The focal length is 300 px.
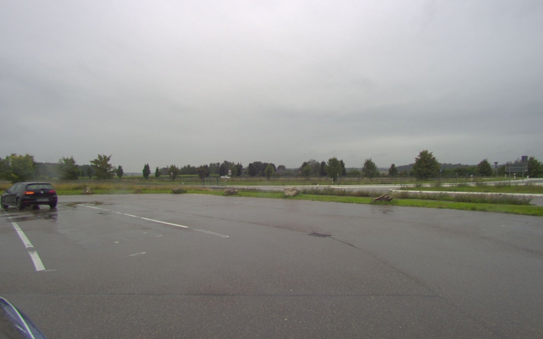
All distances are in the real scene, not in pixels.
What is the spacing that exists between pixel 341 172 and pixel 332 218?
46520 mm

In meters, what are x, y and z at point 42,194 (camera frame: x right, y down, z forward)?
(-12.21, 1.31, 15.66)

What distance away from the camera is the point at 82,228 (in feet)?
29.2

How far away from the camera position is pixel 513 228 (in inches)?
290

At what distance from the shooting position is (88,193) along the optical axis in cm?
2769

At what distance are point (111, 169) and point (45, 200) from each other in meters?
66.7

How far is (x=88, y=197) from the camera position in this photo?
83.9 ft

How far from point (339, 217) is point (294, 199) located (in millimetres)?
7209

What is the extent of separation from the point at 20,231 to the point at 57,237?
1.94 m

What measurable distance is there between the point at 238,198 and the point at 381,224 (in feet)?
39.4

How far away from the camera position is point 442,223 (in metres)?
8.16

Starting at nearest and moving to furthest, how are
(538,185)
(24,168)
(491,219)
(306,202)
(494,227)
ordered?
(494,227) < (491,219) < (306,202) < (538,185) < (24,168)

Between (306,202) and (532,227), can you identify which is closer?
(532,227)

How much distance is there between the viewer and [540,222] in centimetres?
790

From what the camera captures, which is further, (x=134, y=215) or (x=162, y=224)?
(x=134, y=215)

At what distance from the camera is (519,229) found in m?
7.10

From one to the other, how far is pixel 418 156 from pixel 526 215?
50462 mm

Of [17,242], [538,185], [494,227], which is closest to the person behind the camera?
[17,242]

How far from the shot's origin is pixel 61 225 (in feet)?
31.9

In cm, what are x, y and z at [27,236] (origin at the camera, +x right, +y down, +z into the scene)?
(-644, 173, 773)

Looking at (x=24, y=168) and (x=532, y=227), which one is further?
(x=24, y=168)

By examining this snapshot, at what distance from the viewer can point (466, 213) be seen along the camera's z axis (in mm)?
9875

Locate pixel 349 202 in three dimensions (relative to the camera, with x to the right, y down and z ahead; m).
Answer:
(3.72, 1.54, 14.43)
